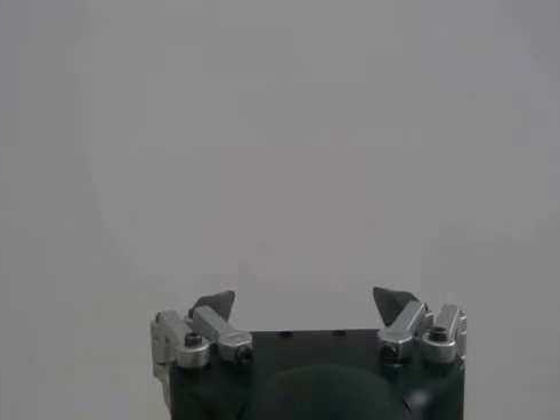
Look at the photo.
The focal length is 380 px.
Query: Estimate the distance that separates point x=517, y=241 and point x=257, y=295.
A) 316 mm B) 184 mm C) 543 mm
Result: A) 316 mm
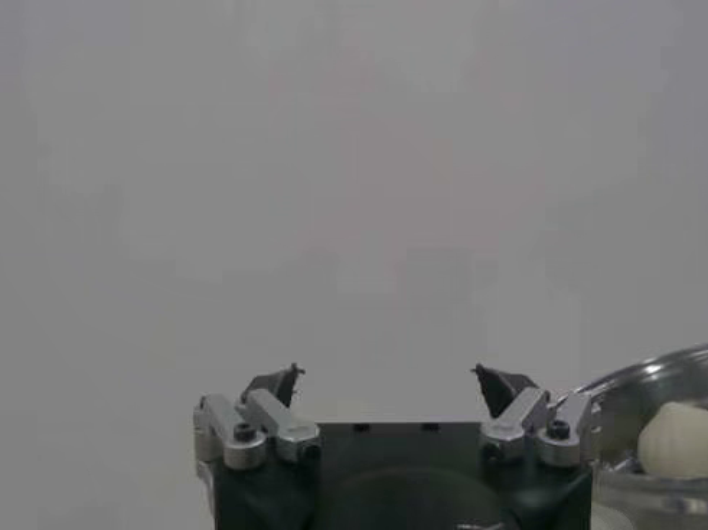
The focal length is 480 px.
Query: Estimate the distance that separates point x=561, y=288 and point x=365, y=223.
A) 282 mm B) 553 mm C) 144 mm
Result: A) 282 mm
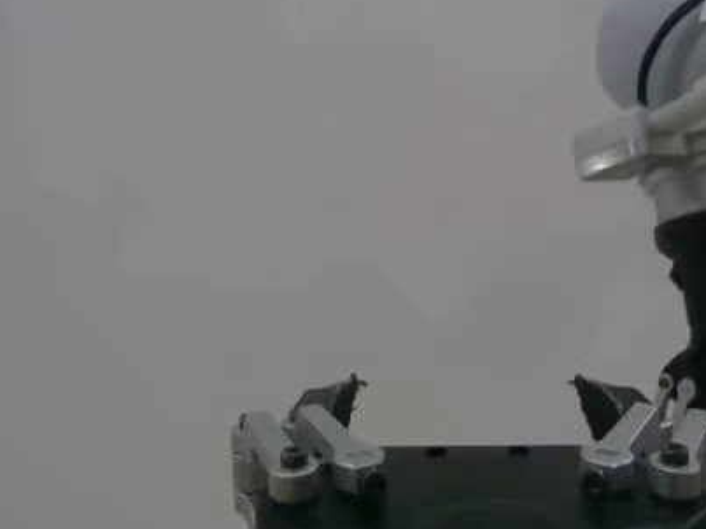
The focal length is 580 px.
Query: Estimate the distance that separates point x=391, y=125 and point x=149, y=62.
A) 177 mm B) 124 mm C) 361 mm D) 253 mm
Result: D) 253 mm
